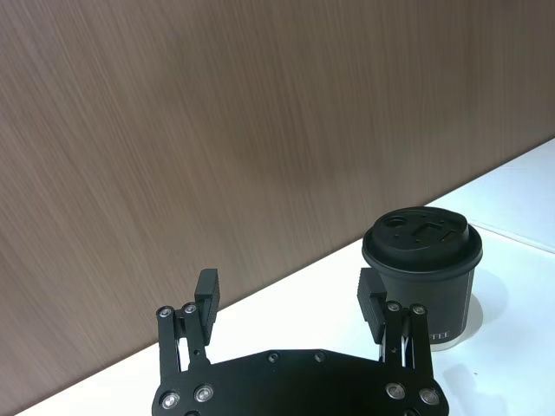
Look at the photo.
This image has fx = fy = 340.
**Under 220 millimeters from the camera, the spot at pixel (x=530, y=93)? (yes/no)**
no

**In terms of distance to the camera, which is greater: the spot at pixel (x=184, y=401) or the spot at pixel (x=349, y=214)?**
The spot at pixel (x=349, y=214) is farther.

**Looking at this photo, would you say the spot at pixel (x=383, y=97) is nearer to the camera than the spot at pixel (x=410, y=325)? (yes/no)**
no

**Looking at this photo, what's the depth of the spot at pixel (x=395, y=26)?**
The spot at pixel (x=395, y=26) sits about 404 millimeters away.

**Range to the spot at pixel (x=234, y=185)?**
382 millimeters from the camera.

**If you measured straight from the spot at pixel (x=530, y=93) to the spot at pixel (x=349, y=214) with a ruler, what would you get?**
Around 371 millimeters.

